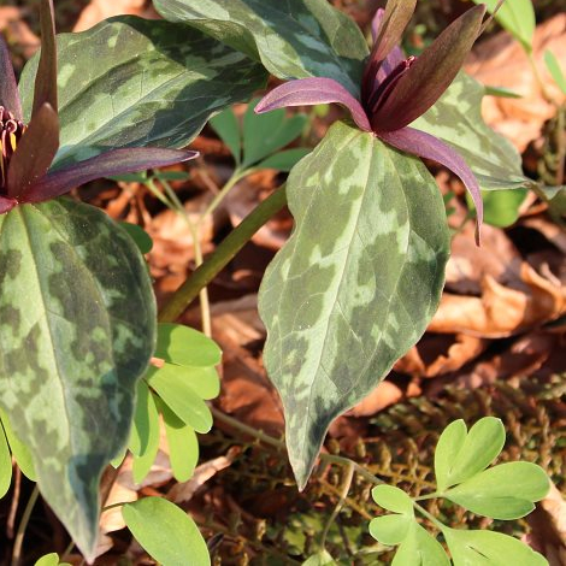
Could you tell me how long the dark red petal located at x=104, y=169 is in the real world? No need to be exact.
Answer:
Around 42 mm, longest side.
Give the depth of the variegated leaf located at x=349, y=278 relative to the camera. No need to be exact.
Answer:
The depth is 342 mm.
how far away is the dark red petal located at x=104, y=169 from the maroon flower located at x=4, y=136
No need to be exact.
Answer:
Around 25 mm, point to point.
